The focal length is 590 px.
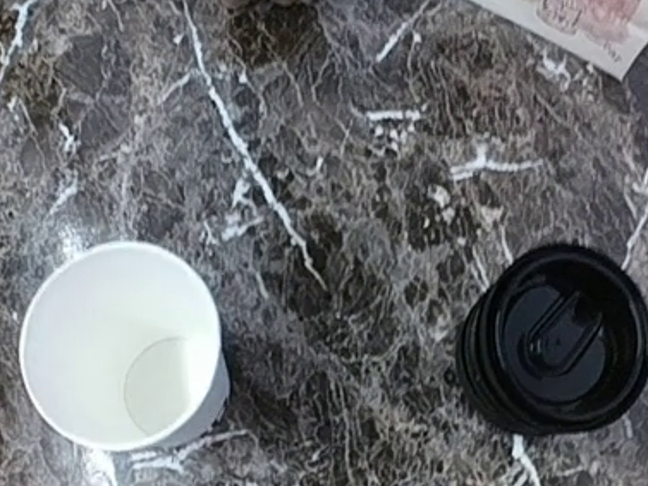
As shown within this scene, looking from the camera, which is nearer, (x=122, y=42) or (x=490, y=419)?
(x=490, y=419)

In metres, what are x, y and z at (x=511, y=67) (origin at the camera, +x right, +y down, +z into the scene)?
(0.145, -0.138, 0.431)

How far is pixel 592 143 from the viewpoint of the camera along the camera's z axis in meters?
0.40

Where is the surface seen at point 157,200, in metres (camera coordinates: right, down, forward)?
(-0.110, -0.028, 0.379)

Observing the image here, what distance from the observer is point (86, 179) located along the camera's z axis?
386 millimetres

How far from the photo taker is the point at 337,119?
40.6 centimetres

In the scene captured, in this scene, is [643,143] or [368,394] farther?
[643,143]

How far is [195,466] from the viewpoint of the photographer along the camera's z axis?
1.014 feet

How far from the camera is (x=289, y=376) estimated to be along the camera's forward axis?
1.089 ft

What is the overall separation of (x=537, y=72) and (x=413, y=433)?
29.1 centimetres

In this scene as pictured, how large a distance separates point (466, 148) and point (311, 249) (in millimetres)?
131

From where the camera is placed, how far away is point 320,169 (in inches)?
15.33

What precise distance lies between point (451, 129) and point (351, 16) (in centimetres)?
13.2

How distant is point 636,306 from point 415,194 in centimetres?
16.6

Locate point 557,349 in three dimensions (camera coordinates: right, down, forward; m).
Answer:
(0.112, 0.051, 0.265)

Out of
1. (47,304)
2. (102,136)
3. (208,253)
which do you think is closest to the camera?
(47,304)

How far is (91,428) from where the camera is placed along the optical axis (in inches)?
8.83

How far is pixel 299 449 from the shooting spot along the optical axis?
31.4 cm

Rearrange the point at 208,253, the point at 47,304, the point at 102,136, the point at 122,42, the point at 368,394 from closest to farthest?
the point at 47,304
the point at 368,394
the point at 208,253
the point at 102,136
the point at 122,42

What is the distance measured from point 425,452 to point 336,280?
115 millimetres

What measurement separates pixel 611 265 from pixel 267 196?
21.5 centimetres

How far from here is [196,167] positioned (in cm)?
38.9

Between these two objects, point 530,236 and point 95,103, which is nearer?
point 530,236
